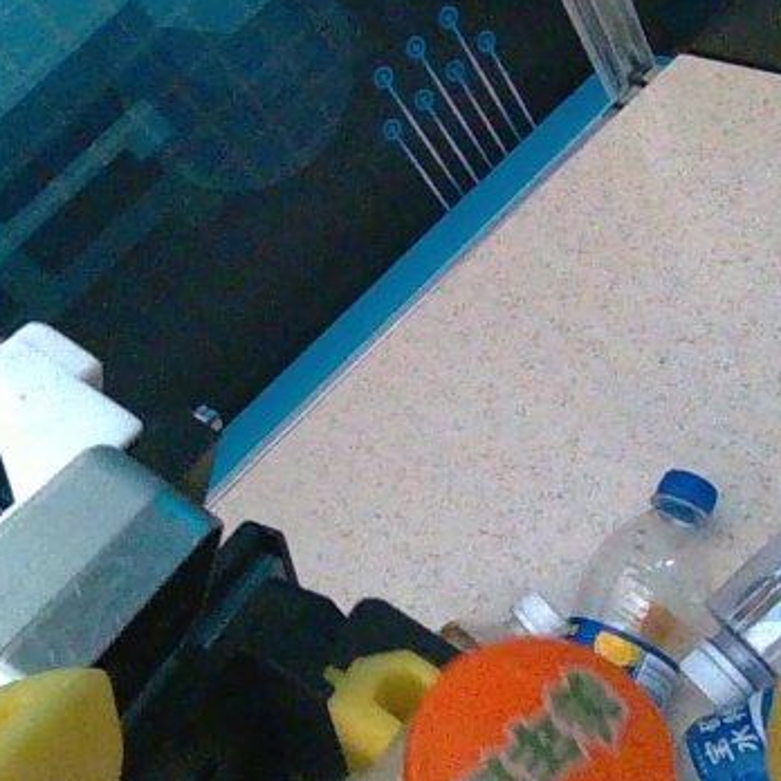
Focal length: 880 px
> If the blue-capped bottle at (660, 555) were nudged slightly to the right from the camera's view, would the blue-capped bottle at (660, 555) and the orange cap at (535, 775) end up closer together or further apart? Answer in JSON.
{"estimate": "further apart"}
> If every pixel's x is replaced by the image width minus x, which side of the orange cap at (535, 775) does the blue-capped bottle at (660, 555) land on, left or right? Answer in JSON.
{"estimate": "left"}
